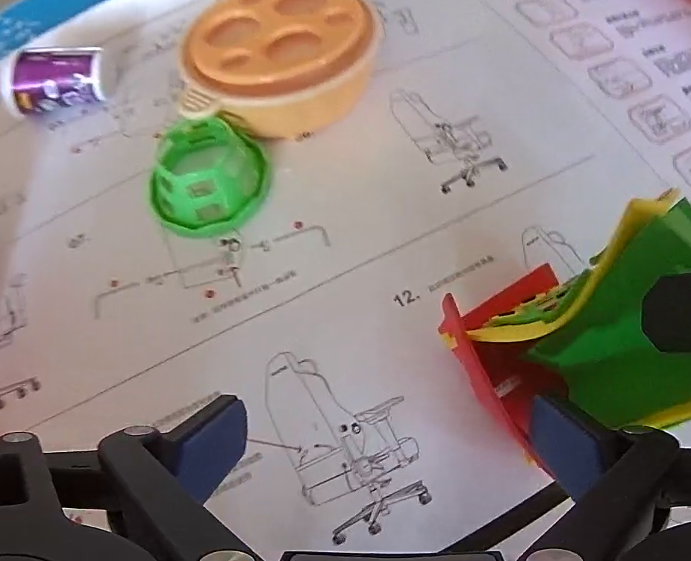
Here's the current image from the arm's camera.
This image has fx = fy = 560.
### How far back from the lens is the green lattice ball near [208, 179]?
approximately 9.7 inches

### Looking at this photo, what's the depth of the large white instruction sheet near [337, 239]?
approximately 10.2 inches

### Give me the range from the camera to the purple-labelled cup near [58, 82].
approximately 11.4 inches

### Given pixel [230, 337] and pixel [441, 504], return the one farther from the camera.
pixel [230, 337]

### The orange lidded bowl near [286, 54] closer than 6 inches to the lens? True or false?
false

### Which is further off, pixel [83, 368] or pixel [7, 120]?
pixel [7, 120]

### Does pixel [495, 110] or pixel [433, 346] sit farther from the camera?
pixel [495, 110]

